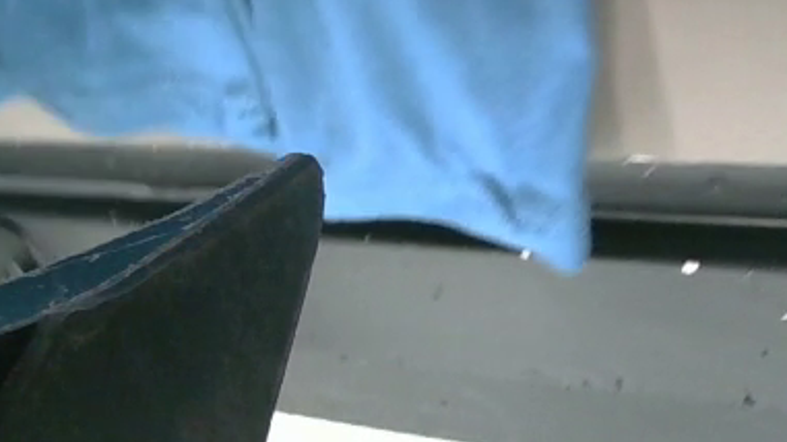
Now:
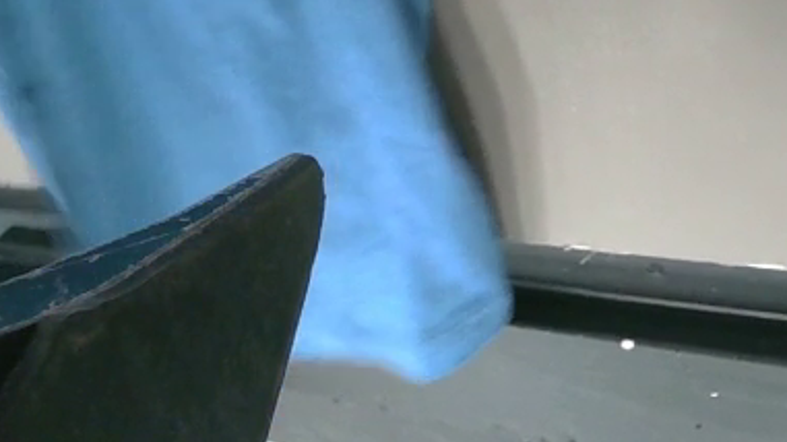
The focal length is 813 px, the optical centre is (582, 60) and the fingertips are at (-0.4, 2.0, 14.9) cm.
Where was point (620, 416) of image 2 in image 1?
[677, 349]
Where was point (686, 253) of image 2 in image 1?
[755, 158]
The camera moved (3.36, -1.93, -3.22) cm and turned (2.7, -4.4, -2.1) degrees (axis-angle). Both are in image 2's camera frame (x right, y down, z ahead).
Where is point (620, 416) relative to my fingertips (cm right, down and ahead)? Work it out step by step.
In image 1: (677, 349)
Lens distortion: small
With the camera's turn undone = (677, 349) rotated by (-2.7, 4.4, 2.1) degrees = (732, 401)
Shift in x = 732 - 620 = 112 px
Pixels from centre = 732 - 582 = 150 px
Depth = (focal length * move right - pixels from centre * move ahead) / shift = (813 * 3.36 - 150 * (-3.22)) / 112 = (2731.68 - (-483)) / 112 = 3214.68 / 112 = 28.7 cm
Right of the camera = (x - centre x) * depth / focal length = (620 - 582) * 28.7 / 813 = 1.3 cm
Down from the camera = (y - centre y) * depth / focal length = (416 - 60) * 28.7 / 813 = 12.6 cm
Offset = (right, down, depth) - fingertips = (1.3, 12.6, 28.7) - (-0.4, 2.0, 14.9) = (1.7, 10.6, 13.8) cm
Between the fingers? no
